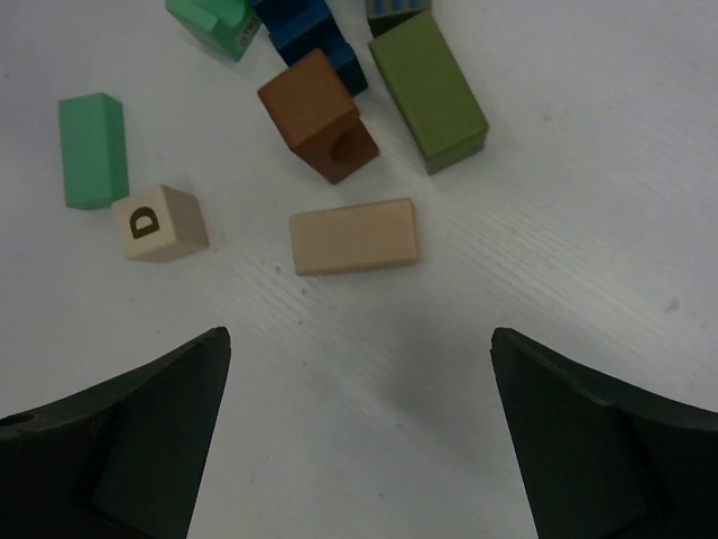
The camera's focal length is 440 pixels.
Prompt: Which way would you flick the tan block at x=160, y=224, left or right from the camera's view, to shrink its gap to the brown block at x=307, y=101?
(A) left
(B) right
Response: (B) right

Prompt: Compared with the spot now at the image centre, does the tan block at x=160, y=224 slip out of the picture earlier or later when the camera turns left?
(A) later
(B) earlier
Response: (A) later

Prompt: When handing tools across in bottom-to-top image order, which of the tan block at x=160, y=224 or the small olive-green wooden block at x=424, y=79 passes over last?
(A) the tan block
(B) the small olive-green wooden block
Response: (B) the small olive-green wooden block

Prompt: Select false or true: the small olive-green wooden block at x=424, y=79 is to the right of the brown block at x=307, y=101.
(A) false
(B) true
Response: (B) true

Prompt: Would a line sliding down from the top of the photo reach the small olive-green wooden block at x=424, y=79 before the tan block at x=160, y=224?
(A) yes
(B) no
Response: (A) yes

